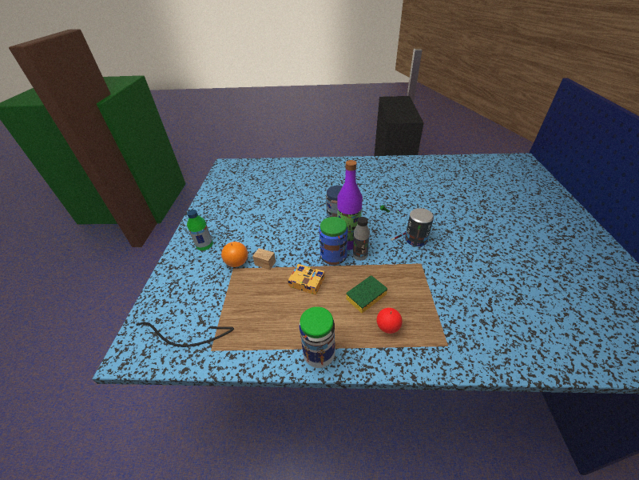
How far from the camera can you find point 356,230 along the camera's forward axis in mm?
933

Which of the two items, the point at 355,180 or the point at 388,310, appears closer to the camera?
the point at 388,310

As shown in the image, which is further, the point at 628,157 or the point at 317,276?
the point at 628,157

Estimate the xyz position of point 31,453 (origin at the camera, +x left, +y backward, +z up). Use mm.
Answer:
(1204, -1300, -890)

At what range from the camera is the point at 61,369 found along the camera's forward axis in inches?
61.64

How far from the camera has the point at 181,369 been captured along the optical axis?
757 millimetres

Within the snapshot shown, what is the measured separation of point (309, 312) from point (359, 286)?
24.1 cm

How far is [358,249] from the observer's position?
3.175ft

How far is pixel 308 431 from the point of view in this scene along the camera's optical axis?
51.94 inches

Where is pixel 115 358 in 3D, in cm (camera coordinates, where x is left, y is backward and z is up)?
(51.5, -78.5, -29.7)

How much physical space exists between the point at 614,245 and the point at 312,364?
3.432 feet

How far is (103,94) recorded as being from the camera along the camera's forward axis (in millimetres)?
1848

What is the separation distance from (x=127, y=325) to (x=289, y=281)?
18.04 inches

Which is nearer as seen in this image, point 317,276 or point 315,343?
point 315,343

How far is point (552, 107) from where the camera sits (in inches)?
51.91

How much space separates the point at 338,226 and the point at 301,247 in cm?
19.0

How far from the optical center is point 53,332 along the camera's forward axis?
1.73 metres
